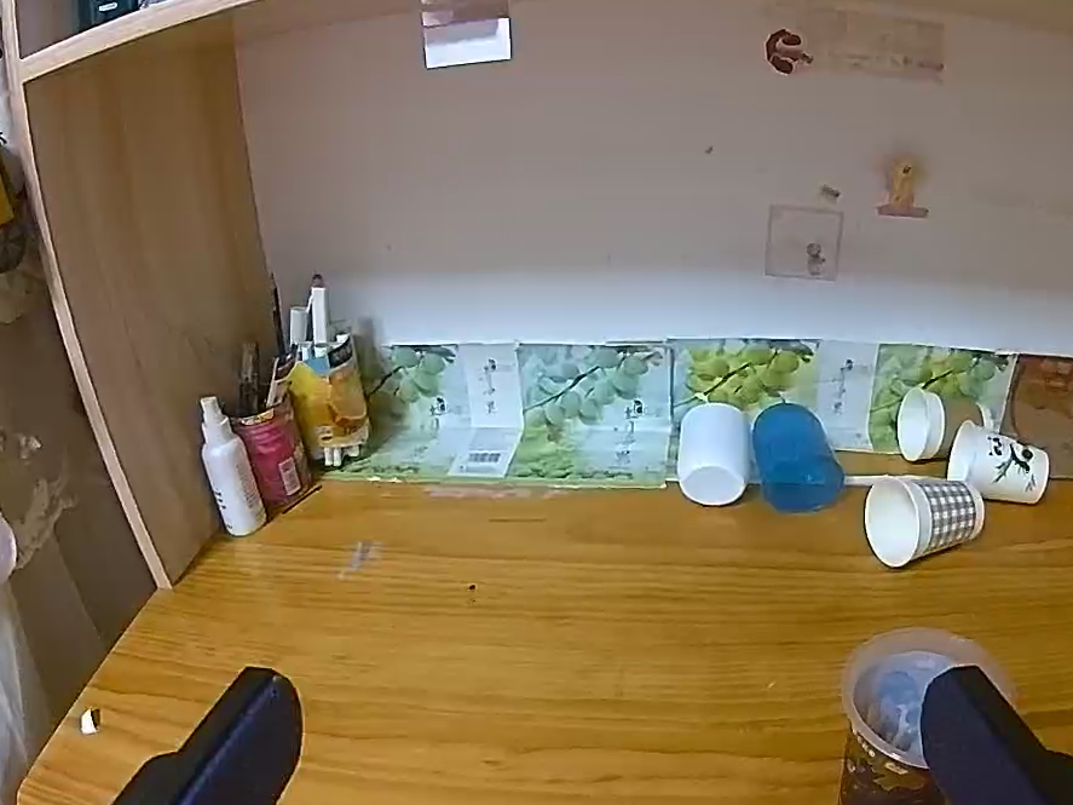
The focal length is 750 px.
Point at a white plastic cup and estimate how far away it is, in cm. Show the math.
Position in the image: (711, 463)
Edges: (678, 454), (751, 454)
Apparent size = 751 − 678 = 73 px
Actual size ≈ 6.6 cm
Distance = focal length × actual size / apparent size = 750 × 6.6 / 73 = 67.8 cm
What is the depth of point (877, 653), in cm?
35.5
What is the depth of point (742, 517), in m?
0.641
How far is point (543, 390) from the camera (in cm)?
76.6
